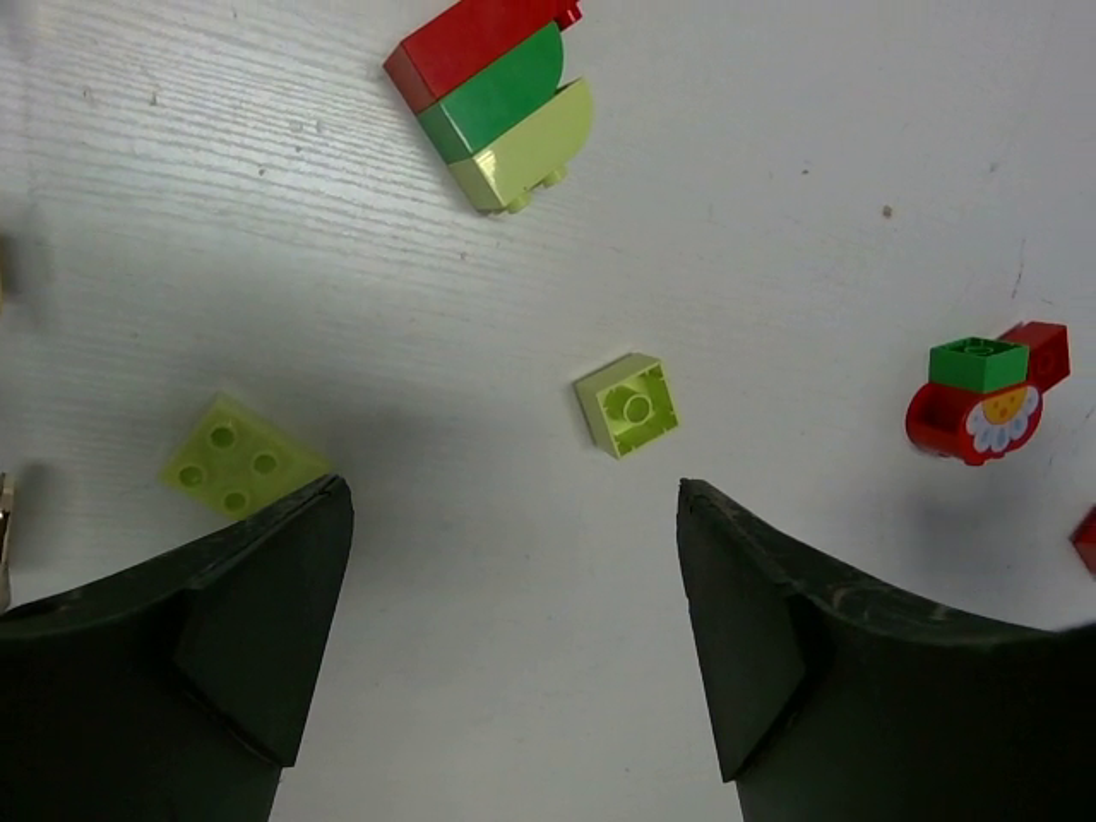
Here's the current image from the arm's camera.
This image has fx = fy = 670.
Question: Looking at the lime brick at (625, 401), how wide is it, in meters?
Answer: Probably around 0.036 m.

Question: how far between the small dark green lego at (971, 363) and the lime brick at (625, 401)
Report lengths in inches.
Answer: Around 7.9 in, point to point.

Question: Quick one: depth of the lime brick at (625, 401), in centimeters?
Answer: That's 27.1 cm.

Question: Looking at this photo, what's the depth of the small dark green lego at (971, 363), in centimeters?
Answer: 34.1 cm.

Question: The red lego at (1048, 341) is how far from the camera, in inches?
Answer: Depth: 14.2 in.

